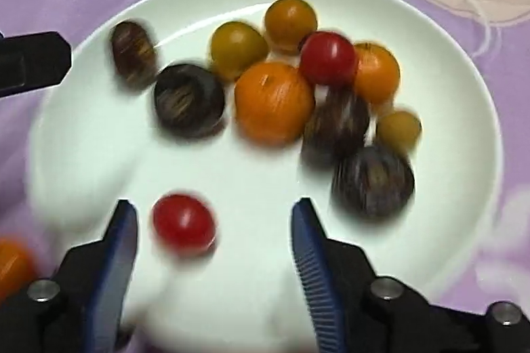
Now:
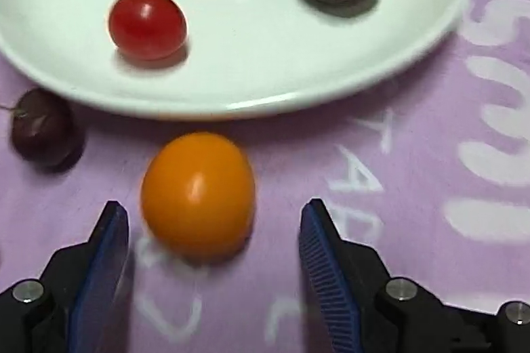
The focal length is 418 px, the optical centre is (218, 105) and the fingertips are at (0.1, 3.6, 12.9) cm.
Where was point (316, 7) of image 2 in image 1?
[349, 214]
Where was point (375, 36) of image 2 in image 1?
[400, 257]
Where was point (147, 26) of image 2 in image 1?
[186, 231]
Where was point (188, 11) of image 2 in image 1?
[225, 211]
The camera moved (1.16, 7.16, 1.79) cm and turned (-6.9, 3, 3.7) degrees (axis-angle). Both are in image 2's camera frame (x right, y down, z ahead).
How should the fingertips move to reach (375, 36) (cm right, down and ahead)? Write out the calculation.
In image 1: (400, 257)
Lens distortion: too large to triangulate
Depth ≈ 16.7 cm
Right of the camera ≈ 6.7 cm
Down from the camera ≈ -2.9 cm
From the fingertips = (right, down, depth) - fingertips = (6.7, -2.9, 16.7) - (0.1, 3.6, 12.9) = (6.6, -6.5, 3.8) cm
If I closed now, would that point be between the fingertips? no
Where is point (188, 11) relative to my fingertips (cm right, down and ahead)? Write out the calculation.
In image 1: (225, 211)
Lens distortion: small
Without the rotation = (225, 211) rotated by (6.9, -3, -3.7) degrees = (208, 159)
Shift in y = 159 - 11 = 148 px
Pixels from centre = 159 - 105 = 54 px
Depth = (focal length · move down - pixels from centre · move ahead) / shift = (418 · 7.16 - 54 · 1.79) / 148 = (2992.88 - 96.66) / 148 = 2896.22 / 148 = 19.6 cm
Right of the camera = (x - centre x) · depth / focal length = (188 - 218) · 19.6 / 418 = -1.4 cm
Down from the camera = (y - centre y) · depth / focal length = (11 - 105) · 19.6 / 418 = -4.4 cm
From the fingertips = (right, down, depth) - fingertips = (-1.4, -4.4, 19.6) - (0.1, 3.6, 12.9) = (-1.5, -8.0, 6.7) cm
If I closed now, would that point be between the fingertips? no
